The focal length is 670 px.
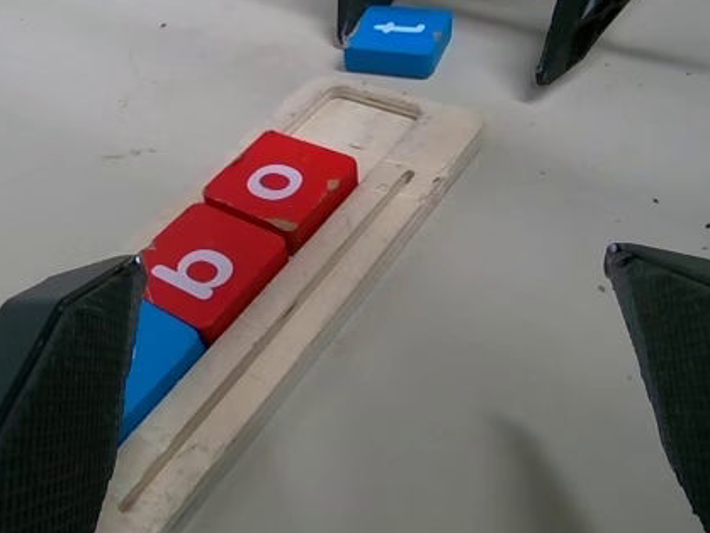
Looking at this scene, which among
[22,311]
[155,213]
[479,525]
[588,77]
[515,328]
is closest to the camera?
[22,311]

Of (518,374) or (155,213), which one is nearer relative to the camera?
(518,374)

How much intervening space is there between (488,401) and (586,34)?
12.8cm

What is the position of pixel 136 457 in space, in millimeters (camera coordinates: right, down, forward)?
(-42, 37, 127)

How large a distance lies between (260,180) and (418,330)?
0.057 metres

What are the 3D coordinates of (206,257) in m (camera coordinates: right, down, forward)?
(-0.035, -0.002, 0.155)

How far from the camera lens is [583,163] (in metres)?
0.184

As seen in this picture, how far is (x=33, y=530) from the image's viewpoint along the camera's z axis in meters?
0.065

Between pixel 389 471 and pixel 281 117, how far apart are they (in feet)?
0.386

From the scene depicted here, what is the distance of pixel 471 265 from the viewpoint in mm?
161

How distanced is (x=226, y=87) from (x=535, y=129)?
0.339ft

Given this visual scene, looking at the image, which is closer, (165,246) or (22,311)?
(22,311)

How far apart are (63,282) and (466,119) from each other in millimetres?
139

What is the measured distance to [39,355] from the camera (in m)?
0.068

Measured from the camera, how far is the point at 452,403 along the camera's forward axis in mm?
136

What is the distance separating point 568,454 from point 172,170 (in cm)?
13.3

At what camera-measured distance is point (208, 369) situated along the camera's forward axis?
13.9 centimetres

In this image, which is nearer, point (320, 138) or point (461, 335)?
point (461, 335)

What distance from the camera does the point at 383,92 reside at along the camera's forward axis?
0.681 ft

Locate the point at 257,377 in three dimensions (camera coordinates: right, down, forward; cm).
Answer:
(-2.0, 2.3, 13.9)

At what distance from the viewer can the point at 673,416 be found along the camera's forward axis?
0.288 ft

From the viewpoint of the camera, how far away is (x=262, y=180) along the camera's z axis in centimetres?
17.1

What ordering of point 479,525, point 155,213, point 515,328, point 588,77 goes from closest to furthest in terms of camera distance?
point 479,525 < point 515,328 < point 155,213 < point 588,77
